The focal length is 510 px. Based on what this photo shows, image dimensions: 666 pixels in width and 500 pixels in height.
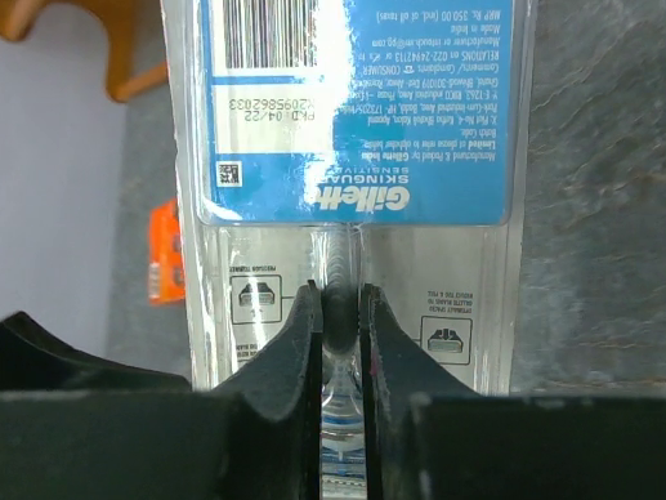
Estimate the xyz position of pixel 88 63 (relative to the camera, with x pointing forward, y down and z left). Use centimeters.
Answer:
(69.5, -25.8, 33.8)

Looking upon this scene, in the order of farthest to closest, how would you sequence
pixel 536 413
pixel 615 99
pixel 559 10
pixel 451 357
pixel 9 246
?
pixel 9 246 > pixel 559 10 > pixel 615 99 > pixel 451 357 > pixel 536 413

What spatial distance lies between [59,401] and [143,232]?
0.609 meters

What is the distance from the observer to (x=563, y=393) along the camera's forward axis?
23.3cm

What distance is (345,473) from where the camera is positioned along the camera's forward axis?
0.468 feet

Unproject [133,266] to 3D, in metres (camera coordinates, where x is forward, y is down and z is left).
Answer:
(0.621, 0.019, 0.242)

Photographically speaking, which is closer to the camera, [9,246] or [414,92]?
[414,92]

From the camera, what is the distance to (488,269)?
142mm

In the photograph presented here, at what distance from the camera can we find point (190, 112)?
13.7 cm

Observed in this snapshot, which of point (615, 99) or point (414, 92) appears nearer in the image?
point (414, 92)

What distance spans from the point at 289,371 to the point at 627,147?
0.204 metres

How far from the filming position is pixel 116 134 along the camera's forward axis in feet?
2.300

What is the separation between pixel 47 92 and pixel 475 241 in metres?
0.705

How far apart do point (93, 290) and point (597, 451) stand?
750mm

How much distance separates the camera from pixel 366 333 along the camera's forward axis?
107mm

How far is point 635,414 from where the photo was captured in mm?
33

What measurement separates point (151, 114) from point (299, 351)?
0.601 metres

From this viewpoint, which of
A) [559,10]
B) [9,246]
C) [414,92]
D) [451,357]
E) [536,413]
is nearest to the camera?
[536,413]

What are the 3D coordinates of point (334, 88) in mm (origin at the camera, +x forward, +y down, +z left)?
(129, -42, 0)

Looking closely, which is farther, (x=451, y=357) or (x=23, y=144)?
(x=23, y=144)

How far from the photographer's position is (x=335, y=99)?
13.0 centimetres

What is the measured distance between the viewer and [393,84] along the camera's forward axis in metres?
0.127

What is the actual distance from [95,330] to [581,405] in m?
0.750
